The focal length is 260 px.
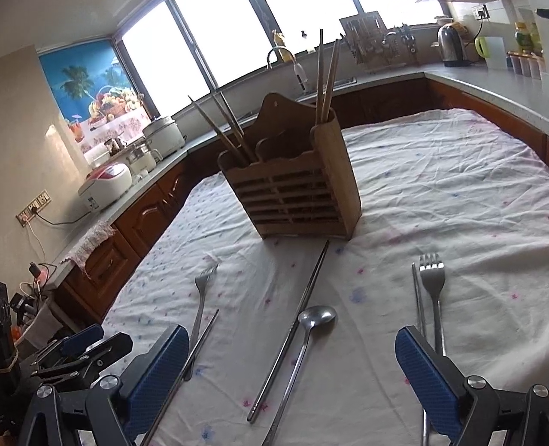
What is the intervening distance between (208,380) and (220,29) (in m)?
2.316

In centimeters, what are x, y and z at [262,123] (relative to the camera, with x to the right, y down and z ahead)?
(-1.7, -13.6, 34.2)

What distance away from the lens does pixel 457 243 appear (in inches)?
8.94

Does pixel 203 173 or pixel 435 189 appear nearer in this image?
pixel 435 189

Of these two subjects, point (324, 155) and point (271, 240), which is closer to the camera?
point (324, 155)

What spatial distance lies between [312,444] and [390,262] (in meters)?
0.190

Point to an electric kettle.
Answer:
(453, 46)

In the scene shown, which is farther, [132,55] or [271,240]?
[132,55]

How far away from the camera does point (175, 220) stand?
661 mm

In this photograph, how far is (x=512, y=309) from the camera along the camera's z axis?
5.54 inches

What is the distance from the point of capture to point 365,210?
1.131 feet

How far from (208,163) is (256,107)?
65.8 cm

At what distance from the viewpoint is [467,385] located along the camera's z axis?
0.178 feet

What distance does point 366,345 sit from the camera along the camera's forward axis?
0.623ft

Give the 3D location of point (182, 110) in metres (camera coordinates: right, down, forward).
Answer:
(-0.821, -1.012, 2.115)

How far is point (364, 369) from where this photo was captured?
0.173 metres

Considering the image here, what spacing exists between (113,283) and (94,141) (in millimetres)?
1289

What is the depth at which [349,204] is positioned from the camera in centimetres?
31.1
